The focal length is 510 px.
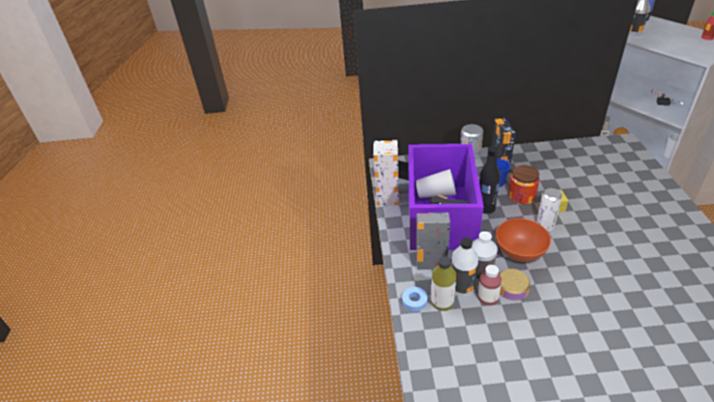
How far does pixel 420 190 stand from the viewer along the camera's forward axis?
5.084 feet

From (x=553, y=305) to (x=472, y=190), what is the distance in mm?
383

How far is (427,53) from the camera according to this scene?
1841 mm

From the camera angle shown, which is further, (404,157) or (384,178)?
(404,157)

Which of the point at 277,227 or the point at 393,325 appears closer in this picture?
the point at 393,325

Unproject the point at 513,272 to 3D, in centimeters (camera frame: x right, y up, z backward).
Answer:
(42.4, -19.2, -137.8)

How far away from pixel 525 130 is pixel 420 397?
130.8 cm

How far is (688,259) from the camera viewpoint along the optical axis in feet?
4.63

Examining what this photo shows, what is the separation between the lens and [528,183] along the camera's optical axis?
156.6 centimetres

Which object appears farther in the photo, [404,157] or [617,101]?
[617,101]

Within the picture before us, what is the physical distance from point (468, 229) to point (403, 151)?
2.467ft

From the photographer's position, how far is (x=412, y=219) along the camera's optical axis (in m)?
1.43

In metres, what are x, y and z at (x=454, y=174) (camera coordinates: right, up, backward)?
(0.323, 0.088, -1.674)

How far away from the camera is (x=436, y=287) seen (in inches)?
50.83

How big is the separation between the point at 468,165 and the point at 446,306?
0.49 m

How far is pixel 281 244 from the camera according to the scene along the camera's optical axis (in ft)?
8.97

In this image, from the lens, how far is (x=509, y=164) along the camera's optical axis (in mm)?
1661
